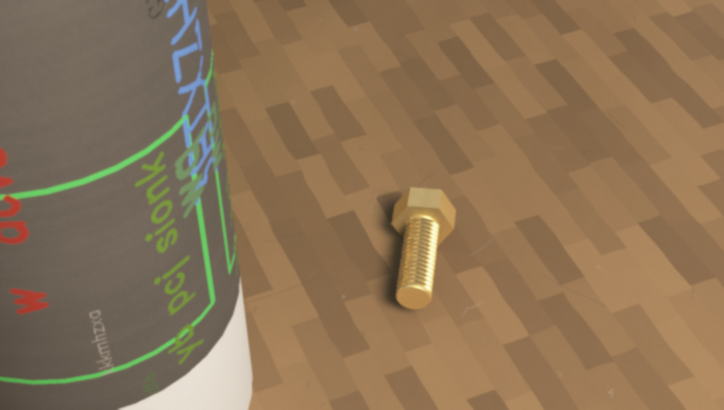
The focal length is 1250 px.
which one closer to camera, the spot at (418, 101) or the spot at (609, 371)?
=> the spot at (609, 371)
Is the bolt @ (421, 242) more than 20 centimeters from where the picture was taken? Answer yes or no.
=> yes
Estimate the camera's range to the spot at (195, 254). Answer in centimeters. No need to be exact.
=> 26 centimeters
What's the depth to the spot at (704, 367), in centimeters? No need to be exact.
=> 33 centimeters
